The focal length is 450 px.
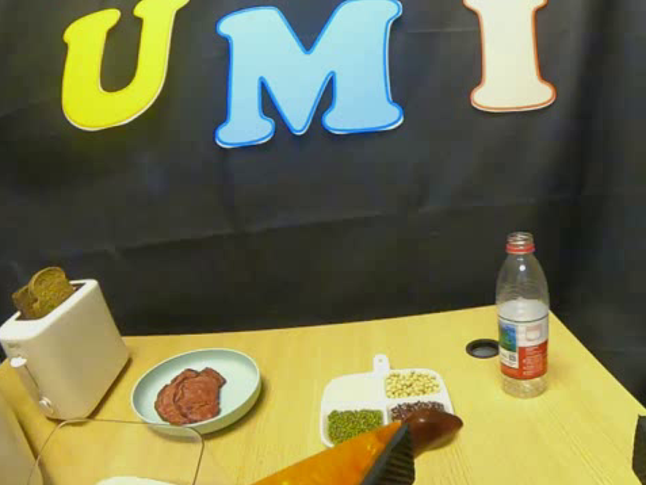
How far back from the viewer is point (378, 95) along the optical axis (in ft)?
2.51

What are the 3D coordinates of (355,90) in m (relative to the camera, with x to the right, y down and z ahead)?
(0.041, -0.314, 0.769)

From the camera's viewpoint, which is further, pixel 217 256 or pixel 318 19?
pixel 217 256

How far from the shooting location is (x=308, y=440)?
475mm

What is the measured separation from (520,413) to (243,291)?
604 millimetres

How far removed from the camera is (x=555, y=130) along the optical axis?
705mm

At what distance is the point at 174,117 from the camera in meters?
0.83

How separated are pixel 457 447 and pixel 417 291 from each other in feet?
1.47

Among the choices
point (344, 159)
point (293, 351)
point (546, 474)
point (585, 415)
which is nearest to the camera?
point (546, 474)

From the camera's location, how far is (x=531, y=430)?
1.306ft

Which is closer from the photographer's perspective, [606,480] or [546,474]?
[606,480]

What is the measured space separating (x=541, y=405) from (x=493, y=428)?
0.07m

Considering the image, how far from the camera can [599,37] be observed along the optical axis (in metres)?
0.65

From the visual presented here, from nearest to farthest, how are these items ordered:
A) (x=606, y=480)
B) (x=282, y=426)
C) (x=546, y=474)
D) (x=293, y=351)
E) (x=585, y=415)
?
(x=606, y=480), (x=546, y=474), (x=585, y=415), (x=282, y=426), (x=293, y=351)

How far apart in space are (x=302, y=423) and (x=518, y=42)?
0.80 meters

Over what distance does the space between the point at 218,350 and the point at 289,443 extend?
253 mm

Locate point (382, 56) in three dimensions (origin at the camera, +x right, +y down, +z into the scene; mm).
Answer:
(81, -388, 747)

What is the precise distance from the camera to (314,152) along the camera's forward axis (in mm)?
802

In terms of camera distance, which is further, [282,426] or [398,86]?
[398,86]

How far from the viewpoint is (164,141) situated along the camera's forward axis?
84.4cm

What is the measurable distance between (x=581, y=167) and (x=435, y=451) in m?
0.64

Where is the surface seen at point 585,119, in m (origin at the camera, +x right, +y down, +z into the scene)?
(0.476, -0.275, 0.686)

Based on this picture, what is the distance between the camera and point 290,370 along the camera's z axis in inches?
25.41
